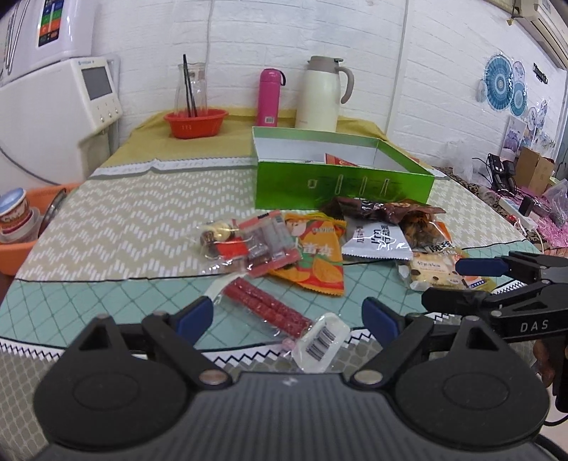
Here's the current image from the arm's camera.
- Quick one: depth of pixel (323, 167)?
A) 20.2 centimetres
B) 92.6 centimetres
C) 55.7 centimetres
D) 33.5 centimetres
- D
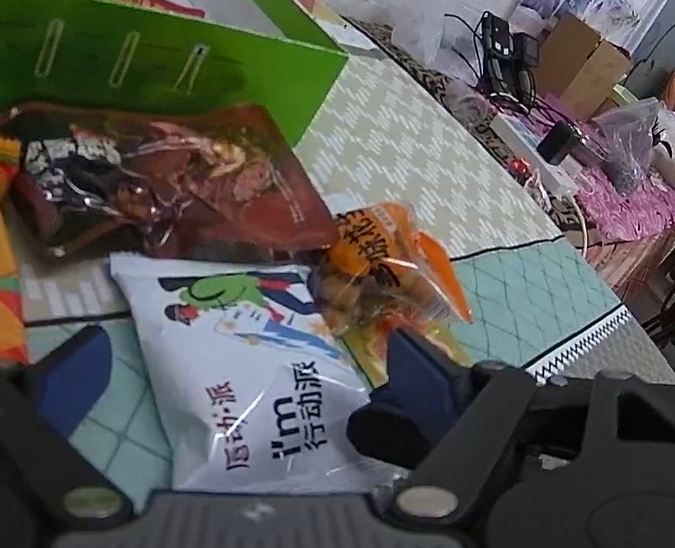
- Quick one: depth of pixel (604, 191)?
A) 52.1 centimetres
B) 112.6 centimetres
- B
